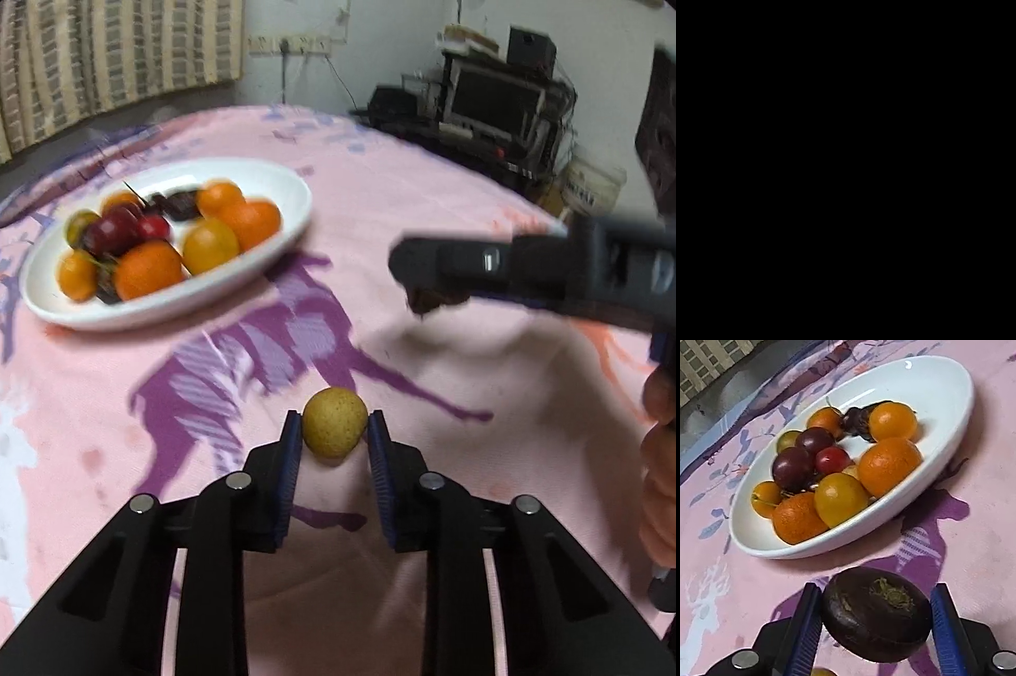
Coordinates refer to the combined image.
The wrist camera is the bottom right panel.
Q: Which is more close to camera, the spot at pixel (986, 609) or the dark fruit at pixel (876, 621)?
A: The dark fruit at pixel (876, 621).
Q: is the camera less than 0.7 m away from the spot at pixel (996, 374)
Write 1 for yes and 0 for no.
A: 1
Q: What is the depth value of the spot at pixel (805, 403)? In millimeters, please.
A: 529 mm.
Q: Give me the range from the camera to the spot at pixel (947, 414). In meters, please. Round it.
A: 0.28 m.
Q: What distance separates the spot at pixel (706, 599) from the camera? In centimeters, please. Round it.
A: 33 cm.
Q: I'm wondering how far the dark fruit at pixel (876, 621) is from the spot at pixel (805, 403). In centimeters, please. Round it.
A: 47 cm.
